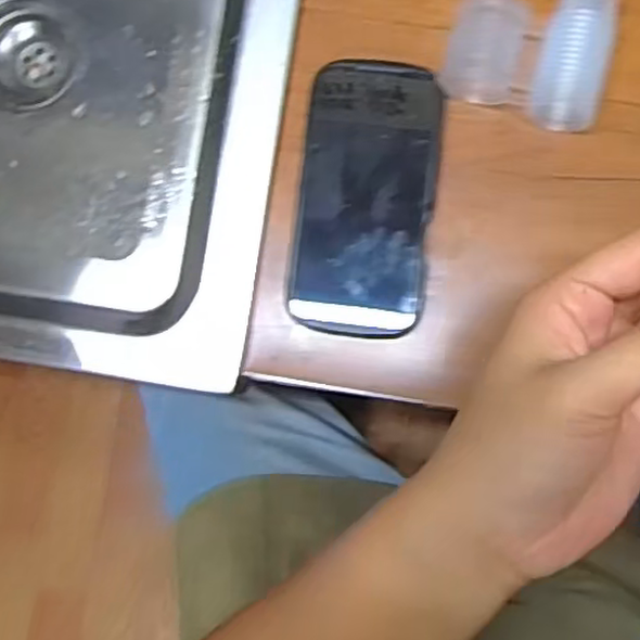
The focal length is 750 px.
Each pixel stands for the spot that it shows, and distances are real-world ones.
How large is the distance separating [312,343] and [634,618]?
9.73 inches

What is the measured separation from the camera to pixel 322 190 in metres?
0.446

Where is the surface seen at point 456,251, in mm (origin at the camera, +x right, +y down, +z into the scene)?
(82, -42, 451)

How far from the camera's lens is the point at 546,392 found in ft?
0.790

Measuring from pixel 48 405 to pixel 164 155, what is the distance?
3.201 feet

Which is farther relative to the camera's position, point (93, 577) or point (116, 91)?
point (93, 577)

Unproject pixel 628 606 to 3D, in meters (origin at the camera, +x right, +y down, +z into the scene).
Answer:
(0.180, 0.167, 0.437)

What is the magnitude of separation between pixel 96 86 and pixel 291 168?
0.338 meters

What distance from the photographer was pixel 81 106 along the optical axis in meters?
0.705

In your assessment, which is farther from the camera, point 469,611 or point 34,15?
point 34,15

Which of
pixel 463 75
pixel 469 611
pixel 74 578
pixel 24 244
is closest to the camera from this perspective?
pixel 469 611

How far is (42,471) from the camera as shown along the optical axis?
4.456 ft

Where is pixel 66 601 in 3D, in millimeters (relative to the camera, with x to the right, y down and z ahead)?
(-434, 483, 1296)

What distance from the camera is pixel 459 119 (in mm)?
448

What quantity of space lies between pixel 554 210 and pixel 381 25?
157 mm

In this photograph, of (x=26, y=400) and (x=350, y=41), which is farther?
(x=26, y=400)

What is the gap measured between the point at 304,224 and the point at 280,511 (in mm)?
263

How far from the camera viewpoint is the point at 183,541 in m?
0.638

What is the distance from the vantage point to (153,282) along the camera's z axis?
470 millimetres

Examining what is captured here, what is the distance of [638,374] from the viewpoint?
234 millimetres

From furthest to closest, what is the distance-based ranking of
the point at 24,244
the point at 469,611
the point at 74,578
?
the point at 74,578 > the point at 24,244 > the point at 469,611

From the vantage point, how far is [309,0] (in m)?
0.467

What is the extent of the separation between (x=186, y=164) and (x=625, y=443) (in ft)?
1.035
